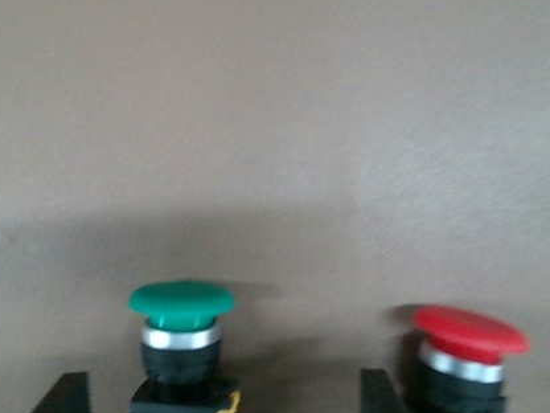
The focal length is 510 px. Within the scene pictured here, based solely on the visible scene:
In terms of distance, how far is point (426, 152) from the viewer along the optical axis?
0.200 meters

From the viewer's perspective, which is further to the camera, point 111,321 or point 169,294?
point 111,321

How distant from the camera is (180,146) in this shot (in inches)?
8.09

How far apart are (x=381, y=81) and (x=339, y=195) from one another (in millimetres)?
48

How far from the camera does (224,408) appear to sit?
0.178 metres

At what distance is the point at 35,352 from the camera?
208 mm

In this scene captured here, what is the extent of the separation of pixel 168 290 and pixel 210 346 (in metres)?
0.025

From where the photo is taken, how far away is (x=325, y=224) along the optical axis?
0.202 meters

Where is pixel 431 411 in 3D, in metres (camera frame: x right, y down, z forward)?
(0.054, 0.070, 0.178)

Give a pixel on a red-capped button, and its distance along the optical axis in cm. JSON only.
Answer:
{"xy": [470, 355], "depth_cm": 17.2}

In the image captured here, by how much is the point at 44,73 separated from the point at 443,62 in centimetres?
16.2

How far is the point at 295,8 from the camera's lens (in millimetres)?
204

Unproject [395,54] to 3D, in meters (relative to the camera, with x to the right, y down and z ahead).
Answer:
(0.047, -0.060, 0.202)

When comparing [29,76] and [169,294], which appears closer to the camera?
[169,294]

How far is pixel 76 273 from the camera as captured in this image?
0.207 meters

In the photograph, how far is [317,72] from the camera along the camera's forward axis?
0.203 m

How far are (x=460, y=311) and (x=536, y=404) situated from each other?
0.050 metres
